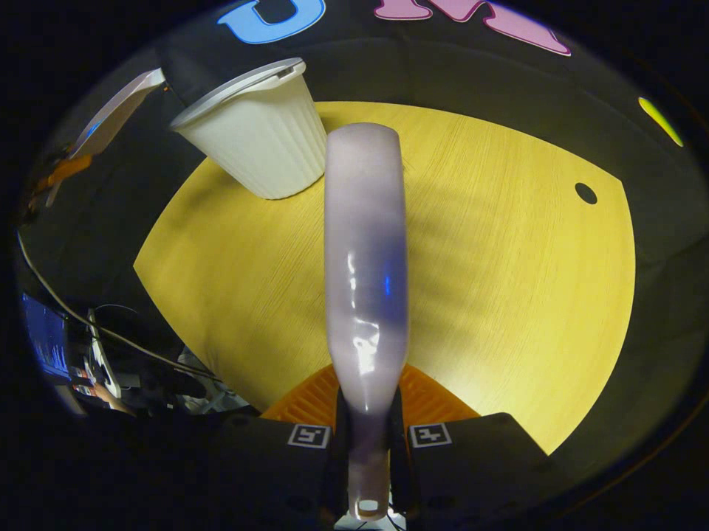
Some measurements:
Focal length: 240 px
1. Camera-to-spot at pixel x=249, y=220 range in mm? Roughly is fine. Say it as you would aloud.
three hundred fifty-nine millimetres
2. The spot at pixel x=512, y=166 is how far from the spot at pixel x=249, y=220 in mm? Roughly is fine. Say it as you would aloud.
four hundred fifty-three millimetres
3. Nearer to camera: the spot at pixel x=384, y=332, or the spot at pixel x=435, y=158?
the spot at pixel x=384, y=332
